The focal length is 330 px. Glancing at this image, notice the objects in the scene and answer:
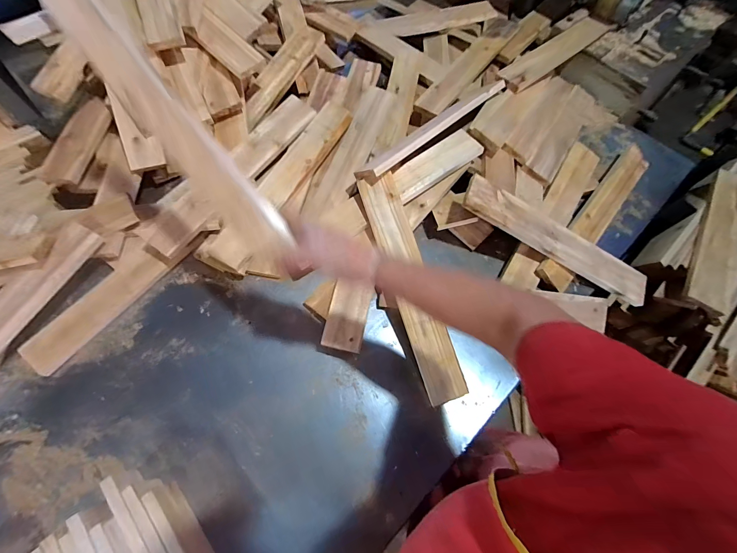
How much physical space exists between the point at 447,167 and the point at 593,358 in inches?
23.51

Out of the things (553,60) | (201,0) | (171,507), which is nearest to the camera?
(171,507)

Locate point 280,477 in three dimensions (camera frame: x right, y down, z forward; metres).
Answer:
(-0.158, 0.362, 0.587)

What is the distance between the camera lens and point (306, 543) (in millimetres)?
546

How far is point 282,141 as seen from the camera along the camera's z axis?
0.808m

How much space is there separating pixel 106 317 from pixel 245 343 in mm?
309

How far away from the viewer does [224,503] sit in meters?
0.568

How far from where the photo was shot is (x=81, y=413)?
0.622 metres

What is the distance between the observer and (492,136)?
2.621 feet

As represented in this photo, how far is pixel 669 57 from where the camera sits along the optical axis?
44.35 inches

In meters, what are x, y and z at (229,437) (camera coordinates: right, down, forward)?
(-0.260, 0.302, 0.613)

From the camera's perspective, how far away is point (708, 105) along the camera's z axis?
155.5cm

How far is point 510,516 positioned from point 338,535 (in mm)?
436

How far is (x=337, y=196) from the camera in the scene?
0.811m

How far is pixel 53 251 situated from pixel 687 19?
7.024 feet

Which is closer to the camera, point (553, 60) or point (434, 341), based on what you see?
point (434, 341)

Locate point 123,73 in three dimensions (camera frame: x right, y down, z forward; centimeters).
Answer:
(-34.5, -28.5, 45.9)

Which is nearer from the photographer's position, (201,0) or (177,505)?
(177,505)

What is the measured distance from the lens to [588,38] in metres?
1.074

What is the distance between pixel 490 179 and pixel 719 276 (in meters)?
0.573

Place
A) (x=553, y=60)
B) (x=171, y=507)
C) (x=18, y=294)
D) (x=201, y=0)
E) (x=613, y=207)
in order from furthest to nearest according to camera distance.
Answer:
(x=553, y=60), (x=613, y=207), (x=201, y=0), (x=18, y=294), (x=171, y=507)

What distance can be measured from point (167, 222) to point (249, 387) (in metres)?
0.400

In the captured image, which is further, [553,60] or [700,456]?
[553,60]
